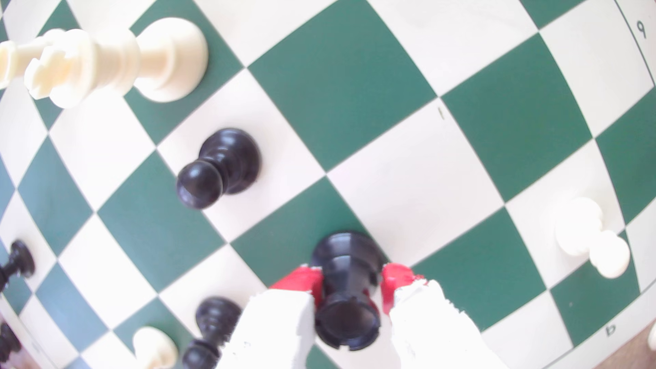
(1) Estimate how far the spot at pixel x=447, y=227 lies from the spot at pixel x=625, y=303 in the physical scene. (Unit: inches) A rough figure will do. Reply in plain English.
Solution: The actual distance between the spot at pixel x=625, y=303 and the spot at pixel x=447, y=227 is close to 4in.
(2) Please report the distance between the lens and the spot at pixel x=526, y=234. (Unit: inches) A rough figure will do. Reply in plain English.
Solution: As far as I can tell, the spot at pixel x=526, y=234 is 5in from the camera.
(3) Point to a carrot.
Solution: I can't tell, because I don't see any carrot.
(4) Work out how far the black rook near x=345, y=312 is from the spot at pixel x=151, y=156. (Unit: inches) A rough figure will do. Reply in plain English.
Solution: A string stretched from the black rook near x=345, y=312 to the spot at pixel x=151, y=156 would measure 3in.
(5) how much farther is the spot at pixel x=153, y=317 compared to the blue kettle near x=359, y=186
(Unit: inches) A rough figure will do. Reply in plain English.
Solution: No blue kettle in view, so I can't say.
